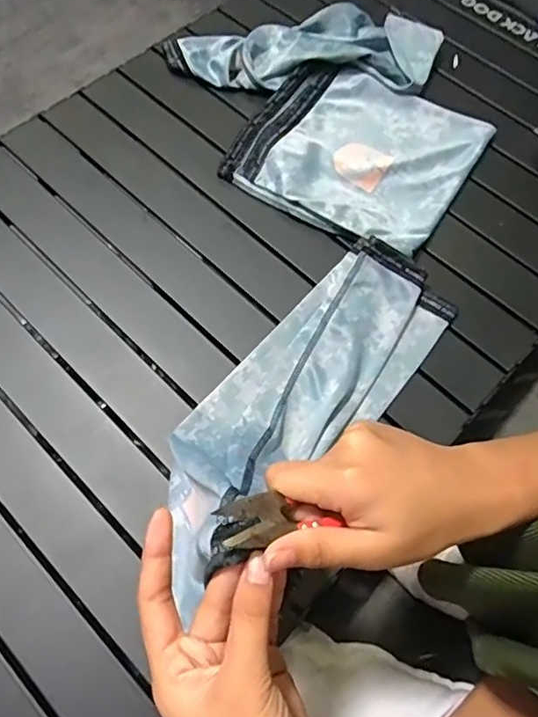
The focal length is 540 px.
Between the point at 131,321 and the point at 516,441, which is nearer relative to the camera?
the point at 516,441

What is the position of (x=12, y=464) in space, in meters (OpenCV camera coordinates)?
(-0.222, 0.092, 0.464)

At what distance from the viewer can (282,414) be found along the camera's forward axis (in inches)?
18.92

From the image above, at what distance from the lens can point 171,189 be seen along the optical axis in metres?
0.58

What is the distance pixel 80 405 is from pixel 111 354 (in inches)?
2.18

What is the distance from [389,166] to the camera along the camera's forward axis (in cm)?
60.7

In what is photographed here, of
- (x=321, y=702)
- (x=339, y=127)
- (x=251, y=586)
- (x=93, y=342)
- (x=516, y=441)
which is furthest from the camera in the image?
(x=339, y=127)

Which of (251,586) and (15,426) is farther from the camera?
(15,426)

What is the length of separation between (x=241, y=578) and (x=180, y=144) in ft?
1.74

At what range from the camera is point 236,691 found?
0.756 ft

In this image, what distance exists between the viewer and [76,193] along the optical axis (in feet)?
1.94

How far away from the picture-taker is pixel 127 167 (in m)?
0.61

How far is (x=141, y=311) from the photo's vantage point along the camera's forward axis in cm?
52.9

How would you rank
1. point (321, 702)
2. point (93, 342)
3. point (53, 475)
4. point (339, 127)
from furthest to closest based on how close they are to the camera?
1. point (339, 127)
2. point (93, 342)
3. point (53, 475)
4. point (321, 702)

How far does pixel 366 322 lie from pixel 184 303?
0.18 m

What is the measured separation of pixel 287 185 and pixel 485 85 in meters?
0.32

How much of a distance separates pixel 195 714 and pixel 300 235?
18.34 inches

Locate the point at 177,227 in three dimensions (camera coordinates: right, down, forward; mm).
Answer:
(-98, -139, 571)

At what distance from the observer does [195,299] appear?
0.54 meters

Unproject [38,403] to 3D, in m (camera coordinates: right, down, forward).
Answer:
(-0.209, 0.041, 0.486)

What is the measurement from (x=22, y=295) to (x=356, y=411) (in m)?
0.35

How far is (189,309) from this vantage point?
539 mm

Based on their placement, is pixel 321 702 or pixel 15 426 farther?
pixel 15 426
